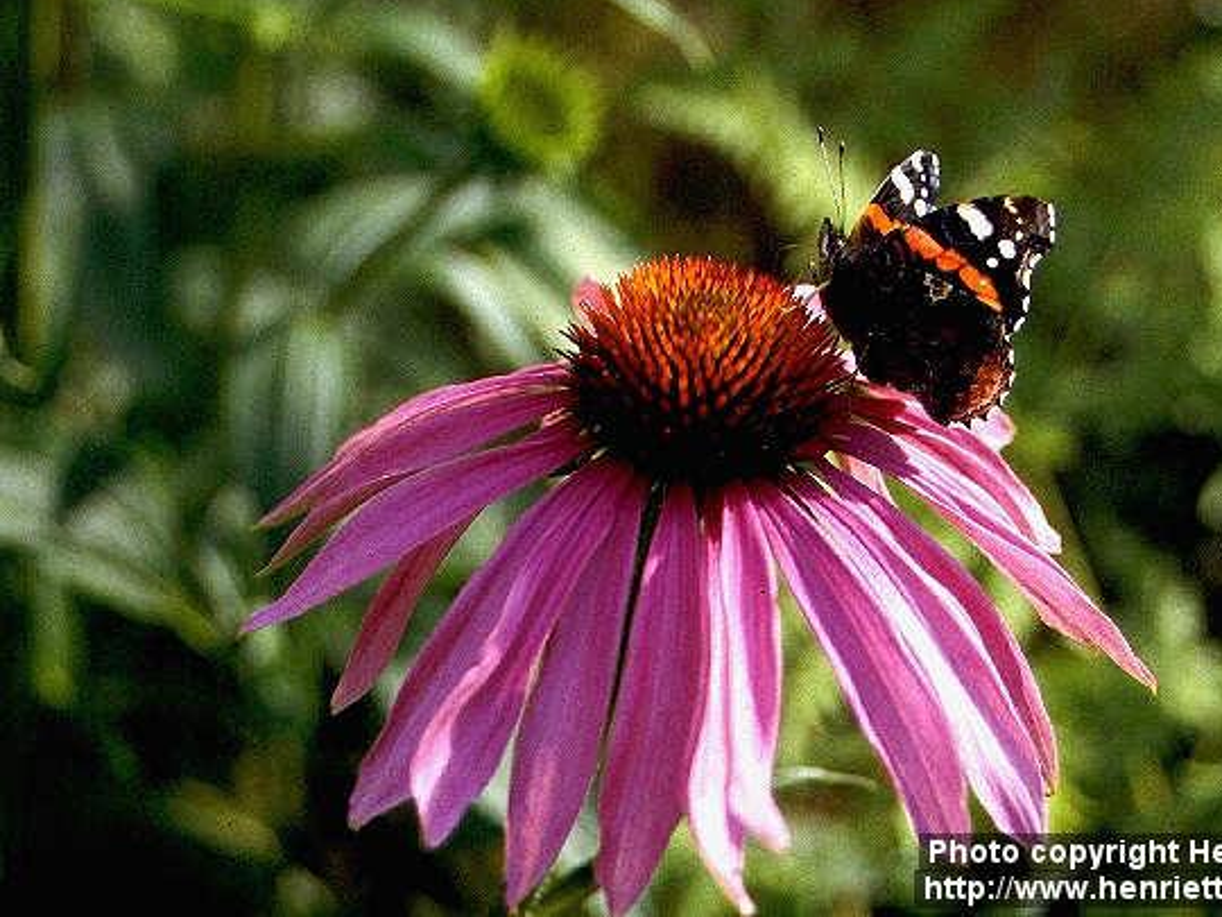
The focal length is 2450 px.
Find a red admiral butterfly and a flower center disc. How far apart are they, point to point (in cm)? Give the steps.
Red admiral butterfly: at (935, 288), depth ~ 31.9 cm
Flower center disc: at (704, 372), depth ~ 31.5 cm
Offset across the image ~ 3.2 cm
Depth offset = 31.9 - 31.5 = 0.4 cm
Straight-line distance = sqrt(offset across the image**2 + depth offset**2) = sqrt(3.2**2 + 0.4**2) = 3.2 cm
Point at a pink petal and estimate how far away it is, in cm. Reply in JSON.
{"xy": [566, 712], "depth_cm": 27.1}
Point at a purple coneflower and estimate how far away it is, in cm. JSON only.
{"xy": [684, 585], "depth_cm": 28.7}
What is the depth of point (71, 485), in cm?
40.6
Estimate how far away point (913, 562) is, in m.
0.294
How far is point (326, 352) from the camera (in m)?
0.405
